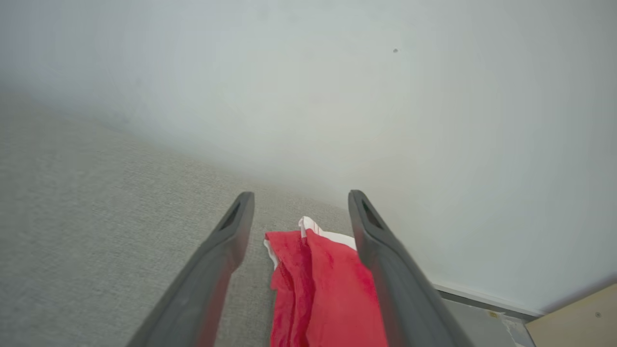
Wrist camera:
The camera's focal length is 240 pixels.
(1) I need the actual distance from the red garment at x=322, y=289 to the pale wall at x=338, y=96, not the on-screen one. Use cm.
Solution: It comes to 29.3 centimetres.
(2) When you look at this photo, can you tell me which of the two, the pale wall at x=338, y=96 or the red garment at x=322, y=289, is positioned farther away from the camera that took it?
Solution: That's the pale wall.
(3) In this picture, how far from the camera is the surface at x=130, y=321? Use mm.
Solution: The surface at x=130, y=321 sits about 154 millimetres away.
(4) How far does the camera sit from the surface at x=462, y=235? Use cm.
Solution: Depth: 54.4 centimetres.
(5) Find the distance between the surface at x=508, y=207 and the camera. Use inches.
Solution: Roughly 19.1 inches.
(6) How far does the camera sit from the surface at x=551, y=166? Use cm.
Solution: The depth is 42.3 centimetres.
